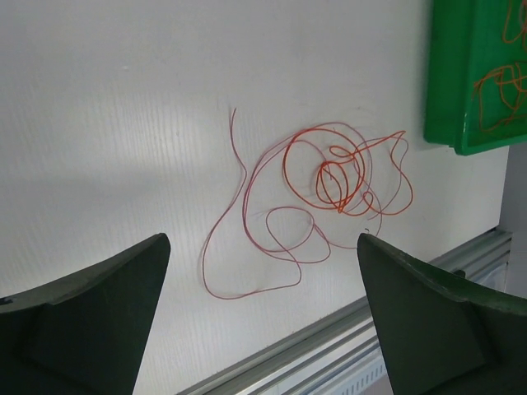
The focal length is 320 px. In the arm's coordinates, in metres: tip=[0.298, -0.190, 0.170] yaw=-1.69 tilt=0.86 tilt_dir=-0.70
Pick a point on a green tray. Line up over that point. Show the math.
Green tray: pixel (467, 47)
Where the gripper would land: (168, 192)
Error right in the image ≈ 0.352 m
Error up in the image ≈ 0.152 m
Image right, in the arm's axes = (cos(yaw), sin(yaw)) = (cos(-1.69), sin(-1.69)) = (-0.119, -0.993)
Image up, in the arm's axes = (-sin(yaw), cos(yaw)) = (0.993, -0.119)
Move = error right · image right + error up · image up = 0.352 · (-0.119, -0.993) + 0.152 · (0.993, -0.119) = (0.109, -0.368) m
Goal = tip + move = (0.298, -0.190) + (0.109, -0.368) = (0.407, -0.558) m
Distance to move = √(0.109² + (-0.368)²) = 0.384 m
Lined up before moving (within 0.02 m)? 0.384 ≥ 0.02, so no
